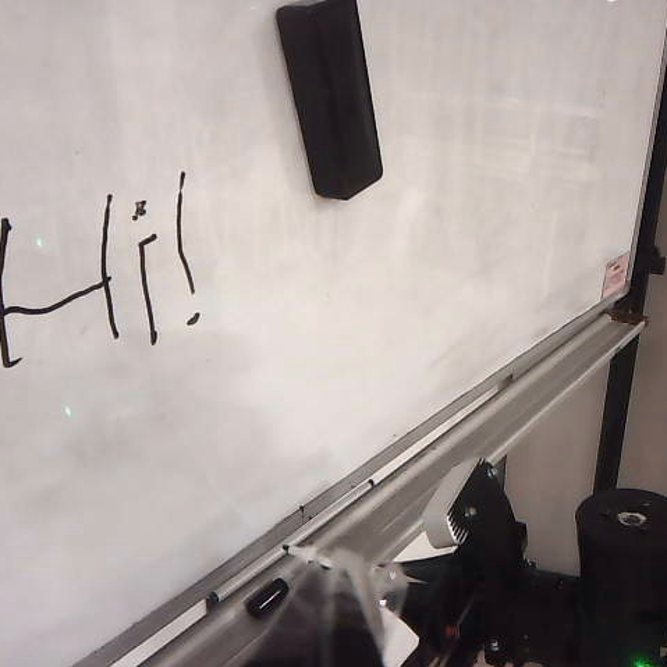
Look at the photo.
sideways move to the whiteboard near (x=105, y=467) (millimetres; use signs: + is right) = -159
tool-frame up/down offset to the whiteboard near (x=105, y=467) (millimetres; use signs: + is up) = -172
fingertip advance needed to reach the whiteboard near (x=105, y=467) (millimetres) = 226
